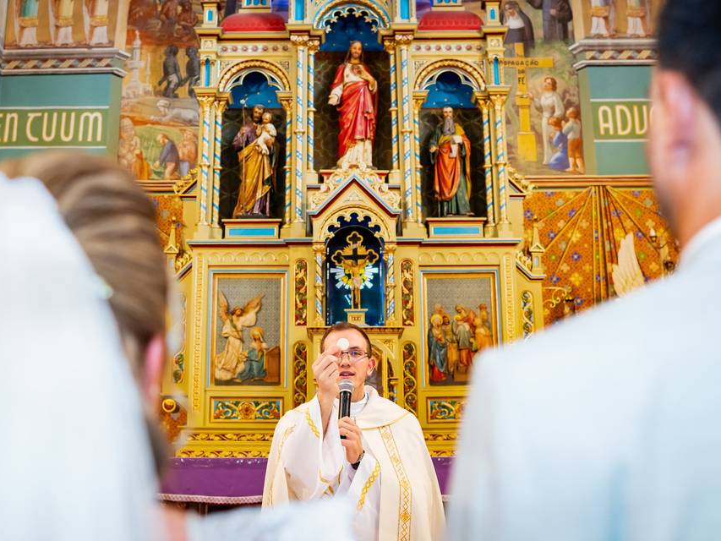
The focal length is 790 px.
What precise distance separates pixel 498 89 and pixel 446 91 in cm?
70

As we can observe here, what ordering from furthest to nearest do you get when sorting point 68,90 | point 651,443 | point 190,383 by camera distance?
point 68,90 → point 190,383 → point 651,443

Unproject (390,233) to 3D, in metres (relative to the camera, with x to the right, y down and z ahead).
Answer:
(0.30, -0.37, 7.89)

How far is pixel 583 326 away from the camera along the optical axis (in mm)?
1049

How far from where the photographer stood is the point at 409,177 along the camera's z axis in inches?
329

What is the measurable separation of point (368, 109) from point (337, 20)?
4.43 feet

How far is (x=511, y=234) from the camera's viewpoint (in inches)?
328

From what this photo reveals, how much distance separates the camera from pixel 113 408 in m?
1.13

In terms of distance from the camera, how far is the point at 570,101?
932cm

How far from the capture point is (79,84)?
9.27 metres

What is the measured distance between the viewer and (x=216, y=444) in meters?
7.44

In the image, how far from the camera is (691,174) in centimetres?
111

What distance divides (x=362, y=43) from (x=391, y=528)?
20.5ft

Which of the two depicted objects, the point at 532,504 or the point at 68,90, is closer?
the point at 532,504

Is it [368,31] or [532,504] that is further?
[368,31]

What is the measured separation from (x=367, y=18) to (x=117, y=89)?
306cm

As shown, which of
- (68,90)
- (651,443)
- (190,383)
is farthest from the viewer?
(68,90)

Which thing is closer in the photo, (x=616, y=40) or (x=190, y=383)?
(x=190, y=383)

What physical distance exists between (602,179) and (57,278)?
851 centimetres

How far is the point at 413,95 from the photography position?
8.64 metres

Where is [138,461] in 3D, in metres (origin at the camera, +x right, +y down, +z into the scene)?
(-0.33, 0.28, 1.15)

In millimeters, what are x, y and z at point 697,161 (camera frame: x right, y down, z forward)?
(469, -152, 1104)

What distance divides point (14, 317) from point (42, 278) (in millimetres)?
69
